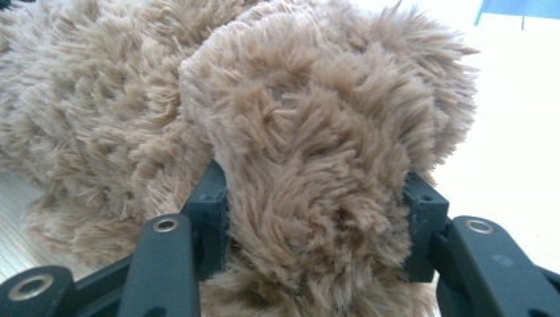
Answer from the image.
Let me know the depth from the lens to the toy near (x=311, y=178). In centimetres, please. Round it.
about 8 cm
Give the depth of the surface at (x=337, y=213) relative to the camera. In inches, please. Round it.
about 3 in
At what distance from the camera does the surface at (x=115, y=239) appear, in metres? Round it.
about 0.13 m
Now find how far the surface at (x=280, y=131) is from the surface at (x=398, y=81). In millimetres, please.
about 35 mm
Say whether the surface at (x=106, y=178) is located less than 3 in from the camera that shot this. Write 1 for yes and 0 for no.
0
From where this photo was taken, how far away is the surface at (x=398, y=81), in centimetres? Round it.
about 8 cm
